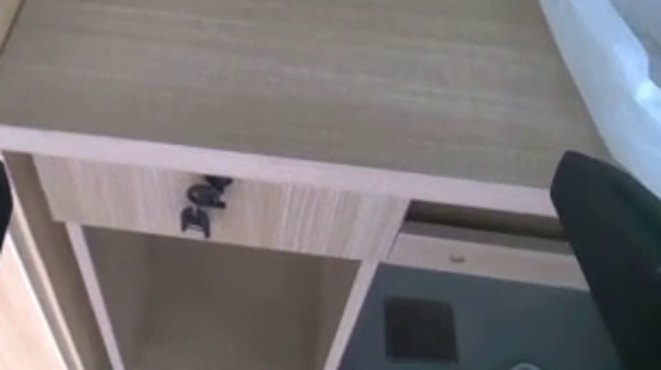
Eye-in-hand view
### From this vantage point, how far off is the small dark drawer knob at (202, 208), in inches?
Roughly 20.7 in from the viewpoint.

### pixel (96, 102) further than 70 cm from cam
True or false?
false

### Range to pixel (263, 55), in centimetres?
53.2 cm, roughly.

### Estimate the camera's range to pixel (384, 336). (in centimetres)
Maybe 115.6 cm.

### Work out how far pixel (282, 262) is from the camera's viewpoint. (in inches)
42.1 in from the camera.

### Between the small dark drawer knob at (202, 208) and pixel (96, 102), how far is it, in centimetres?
About 10.8 cm.

